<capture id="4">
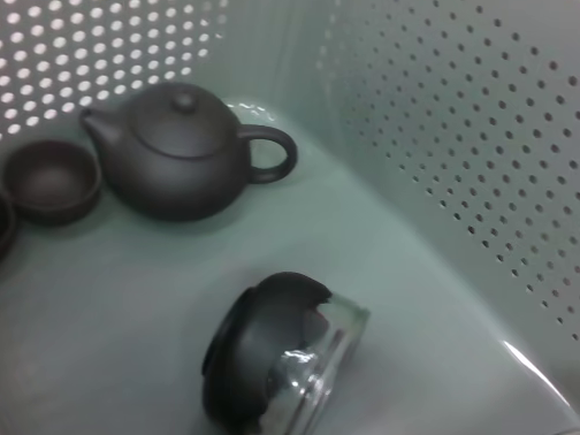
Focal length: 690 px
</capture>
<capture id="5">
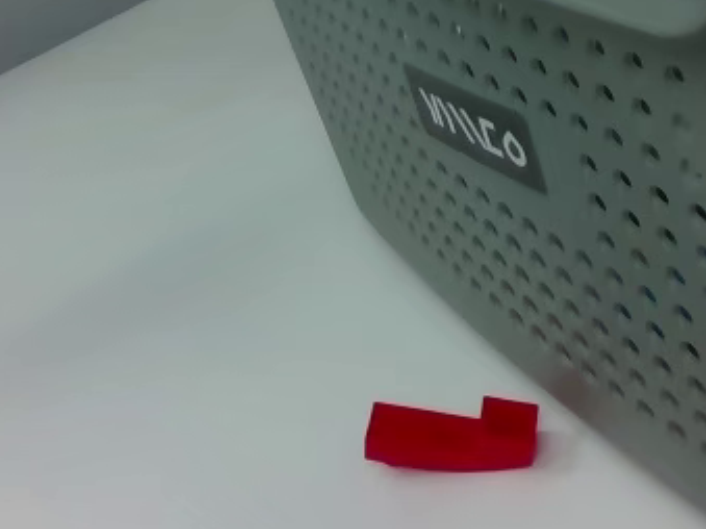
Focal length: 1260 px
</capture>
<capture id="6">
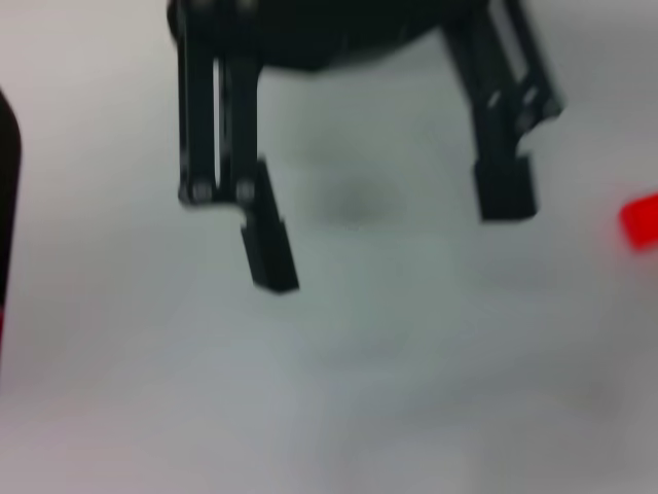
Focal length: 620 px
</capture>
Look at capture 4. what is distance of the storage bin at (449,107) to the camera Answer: 34.3 centimetres
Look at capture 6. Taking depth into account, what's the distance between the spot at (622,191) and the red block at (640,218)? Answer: 1.8 centimetres
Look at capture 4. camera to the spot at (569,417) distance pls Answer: 35.6 centimetres
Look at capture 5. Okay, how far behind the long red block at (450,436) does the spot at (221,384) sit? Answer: 6.4 centimetres
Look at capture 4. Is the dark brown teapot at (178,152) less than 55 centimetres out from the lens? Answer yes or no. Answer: yes
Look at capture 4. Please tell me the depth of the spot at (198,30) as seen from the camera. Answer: 37.9 centimetres
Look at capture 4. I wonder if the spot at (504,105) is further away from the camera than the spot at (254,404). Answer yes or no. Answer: yes
